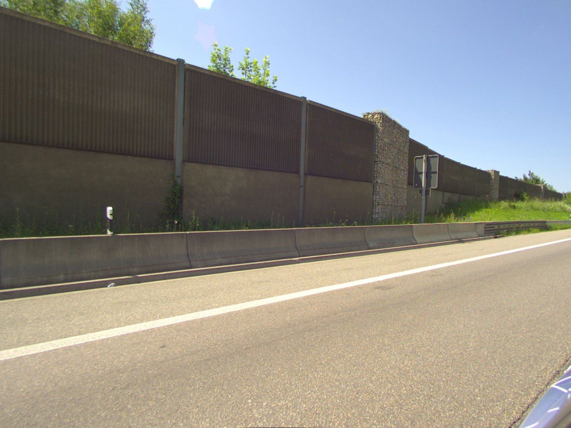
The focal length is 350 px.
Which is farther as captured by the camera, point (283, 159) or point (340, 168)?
point (340, 168)

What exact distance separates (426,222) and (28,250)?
50.8 ft

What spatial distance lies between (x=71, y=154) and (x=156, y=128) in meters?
2.23

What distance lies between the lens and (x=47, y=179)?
318 inches

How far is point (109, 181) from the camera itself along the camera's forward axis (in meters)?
8.96

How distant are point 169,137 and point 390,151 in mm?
11858

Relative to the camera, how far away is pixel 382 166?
16992 millimetres

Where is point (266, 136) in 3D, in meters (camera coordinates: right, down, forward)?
(-0.67, -2.58, 12.16)

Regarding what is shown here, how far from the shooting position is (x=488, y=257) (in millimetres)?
11397

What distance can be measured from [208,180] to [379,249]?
657 centimetres

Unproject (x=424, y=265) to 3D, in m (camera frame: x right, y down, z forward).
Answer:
(3.74, 1.34, 9.64)

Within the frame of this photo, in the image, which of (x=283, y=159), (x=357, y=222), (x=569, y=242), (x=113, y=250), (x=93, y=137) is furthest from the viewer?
(x=569, y=242)

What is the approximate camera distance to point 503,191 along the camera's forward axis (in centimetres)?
4316

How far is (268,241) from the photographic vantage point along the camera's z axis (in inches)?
393

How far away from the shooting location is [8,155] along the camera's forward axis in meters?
7.57

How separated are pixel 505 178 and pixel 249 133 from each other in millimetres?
42379

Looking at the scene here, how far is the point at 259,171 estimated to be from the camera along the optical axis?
1207cm

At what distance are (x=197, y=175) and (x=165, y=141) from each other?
52.7 inches

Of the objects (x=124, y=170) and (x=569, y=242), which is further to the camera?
(x=569, y=242)

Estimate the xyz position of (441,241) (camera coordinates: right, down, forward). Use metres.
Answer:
(7.06, 1.18, 16.24)

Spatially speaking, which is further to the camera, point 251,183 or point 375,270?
point 251,183

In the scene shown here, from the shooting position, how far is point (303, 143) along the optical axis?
13493 mm

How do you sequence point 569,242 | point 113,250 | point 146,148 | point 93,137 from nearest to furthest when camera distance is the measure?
point 113,250 < point 93,137 < point 146,148 < point 569,242
